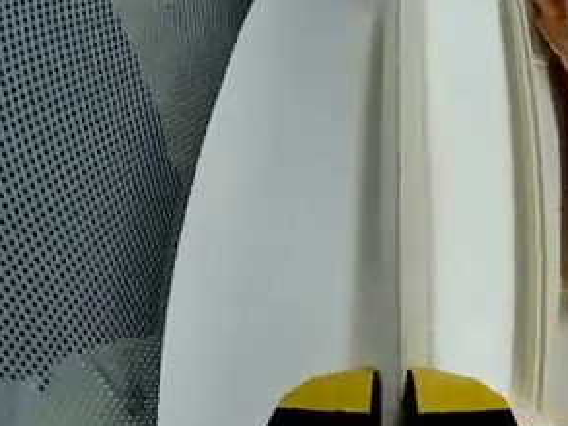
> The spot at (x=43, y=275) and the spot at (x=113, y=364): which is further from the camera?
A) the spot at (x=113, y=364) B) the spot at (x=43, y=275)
A) the spot at (x=113, y=364)
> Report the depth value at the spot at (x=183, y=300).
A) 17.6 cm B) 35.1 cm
A) 17.6 cm
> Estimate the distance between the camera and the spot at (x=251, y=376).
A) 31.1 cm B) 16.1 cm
B) 16.1 cm
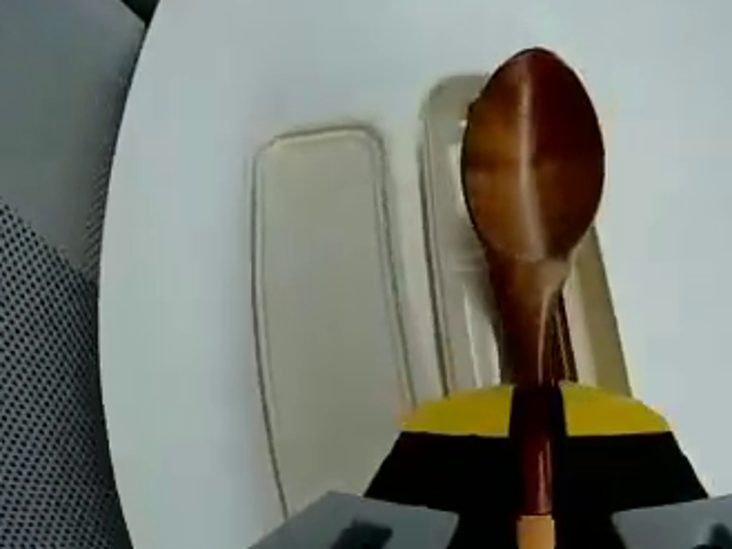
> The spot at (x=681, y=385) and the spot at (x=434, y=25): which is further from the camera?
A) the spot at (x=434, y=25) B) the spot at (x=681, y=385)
A) the spot at (x=434, y=25)
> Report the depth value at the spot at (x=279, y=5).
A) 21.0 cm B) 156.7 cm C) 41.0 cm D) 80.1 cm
A) 21.0 cm
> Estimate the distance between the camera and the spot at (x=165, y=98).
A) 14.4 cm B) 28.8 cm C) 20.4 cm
C) 20.4 cm
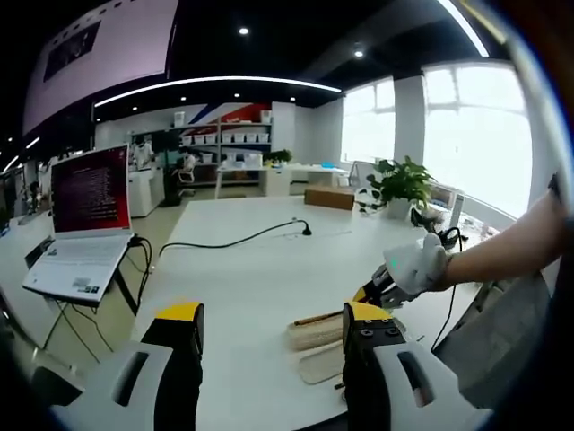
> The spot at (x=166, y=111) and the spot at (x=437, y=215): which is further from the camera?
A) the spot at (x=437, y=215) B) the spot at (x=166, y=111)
B) the spot at (x=166, y=111)
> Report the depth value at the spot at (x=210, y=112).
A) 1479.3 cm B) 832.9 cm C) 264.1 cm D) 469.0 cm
D) 469.0 cm
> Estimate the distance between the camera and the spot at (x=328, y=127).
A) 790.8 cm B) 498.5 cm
B) 498.5 cm
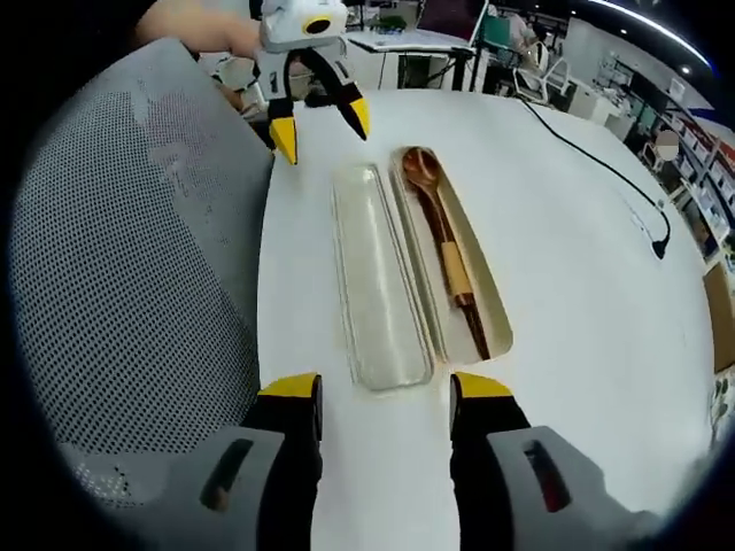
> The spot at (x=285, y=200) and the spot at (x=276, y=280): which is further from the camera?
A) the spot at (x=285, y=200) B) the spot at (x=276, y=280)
A) the spot at (x=285, y=200)
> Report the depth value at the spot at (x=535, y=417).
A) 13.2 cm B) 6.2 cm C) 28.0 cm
A) 13.2 cm
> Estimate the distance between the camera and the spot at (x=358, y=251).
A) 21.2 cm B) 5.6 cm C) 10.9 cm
A) 21.2 cm
